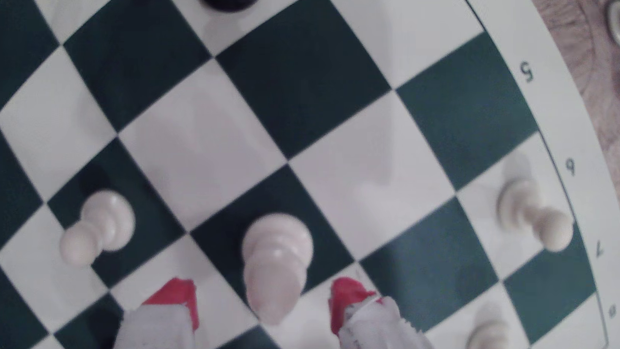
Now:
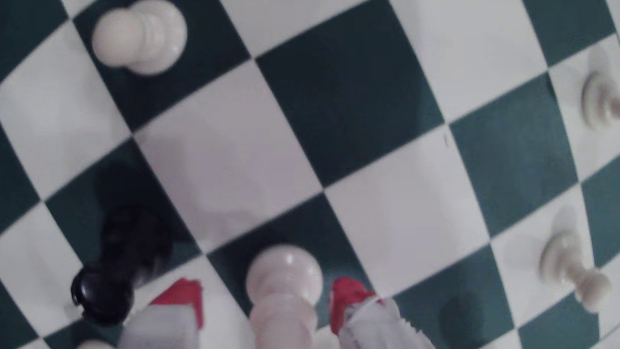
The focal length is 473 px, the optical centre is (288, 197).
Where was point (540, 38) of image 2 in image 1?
[446, 163]
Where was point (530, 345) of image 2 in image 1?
out of view
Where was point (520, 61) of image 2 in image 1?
[425, 191]
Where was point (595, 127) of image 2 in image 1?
[513, 231]
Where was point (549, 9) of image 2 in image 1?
[455, 130]
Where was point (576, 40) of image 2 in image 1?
[489, 152]
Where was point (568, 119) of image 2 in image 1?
[483, 230]
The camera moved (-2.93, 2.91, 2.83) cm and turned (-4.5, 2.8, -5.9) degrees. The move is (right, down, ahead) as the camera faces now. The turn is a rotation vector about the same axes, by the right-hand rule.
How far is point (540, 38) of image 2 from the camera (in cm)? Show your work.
Same point in image 1: (446, 163)
Lens distortion: too large to triangulate
Estimated depth: about 10.7 cm
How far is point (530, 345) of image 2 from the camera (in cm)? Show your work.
Same point in image 1: out of view, so can't triangulate
Estimated depth: about 14.1 cm
